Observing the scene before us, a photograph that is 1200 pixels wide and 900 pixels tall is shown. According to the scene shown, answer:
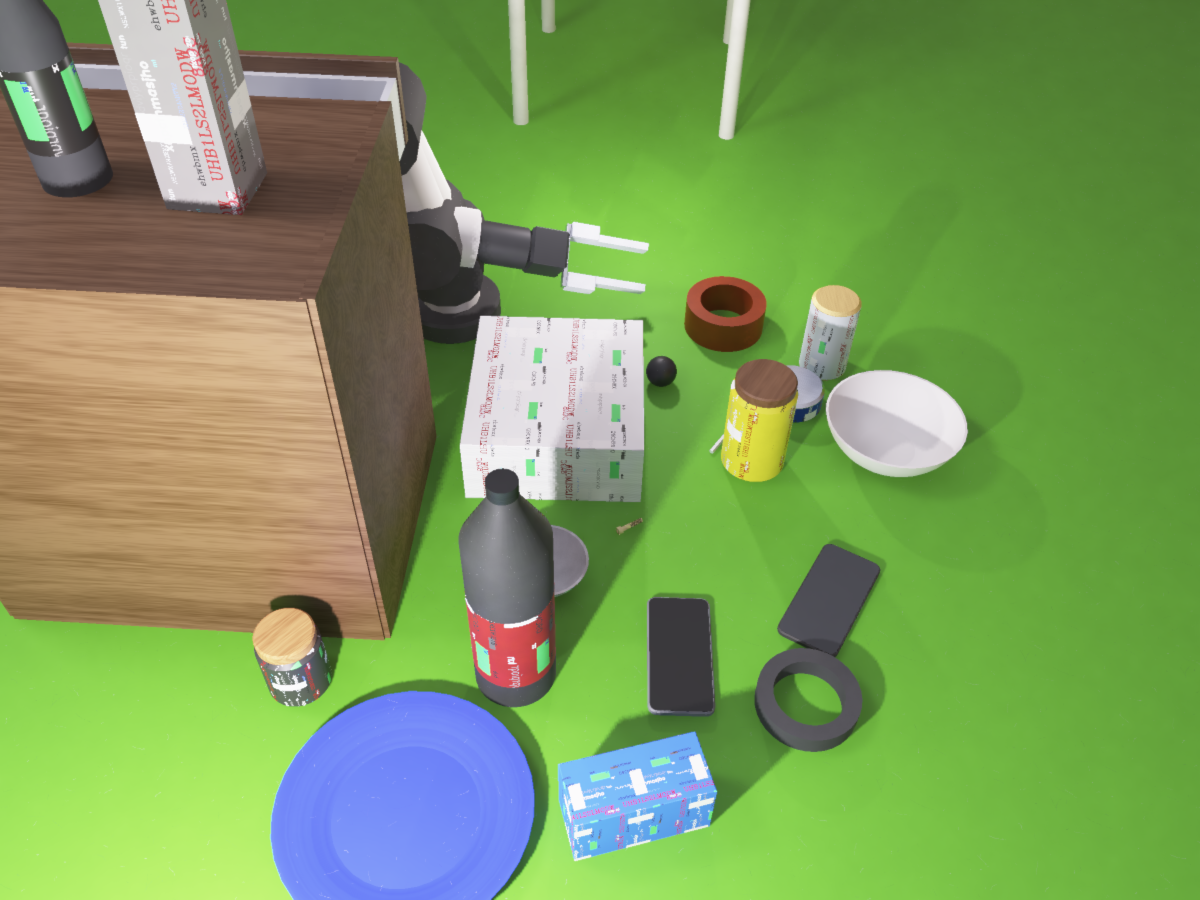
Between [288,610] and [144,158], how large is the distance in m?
0.458

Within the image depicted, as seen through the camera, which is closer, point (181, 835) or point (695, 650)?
point (181, 835)

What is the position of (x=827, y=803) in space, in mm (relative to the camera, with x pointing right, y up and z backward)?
(227, -352, -1050)

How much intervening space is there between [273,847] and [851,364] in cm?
97.6

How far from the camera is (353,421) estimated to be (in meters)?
0.966

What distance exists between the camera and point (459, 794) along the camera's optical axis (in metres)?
1.046

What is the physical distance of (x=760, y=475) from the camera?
1330mm

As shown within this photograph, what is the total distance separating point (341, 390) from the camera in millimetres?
920

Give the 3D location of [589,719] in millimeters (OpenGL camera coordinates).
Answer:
(-11, -284, -1110)

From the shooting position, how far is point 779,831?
103.0 cm

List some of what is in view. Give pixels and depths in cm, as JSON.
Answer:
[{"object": "jar", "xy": [292, 657], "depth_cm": 104.9}]

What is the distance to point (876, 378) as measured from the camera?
140.9 cm

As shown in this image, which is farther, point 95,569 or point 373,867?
point 95,569

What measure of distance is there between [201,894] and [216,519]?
1.144 feet

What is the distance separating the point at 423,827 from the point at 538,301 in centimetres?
82.2

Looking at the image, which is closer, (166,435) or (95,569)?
(166,435)

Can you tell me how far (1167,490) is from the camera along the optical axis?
1348mm

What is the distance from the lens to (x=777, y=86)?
206.4 cm
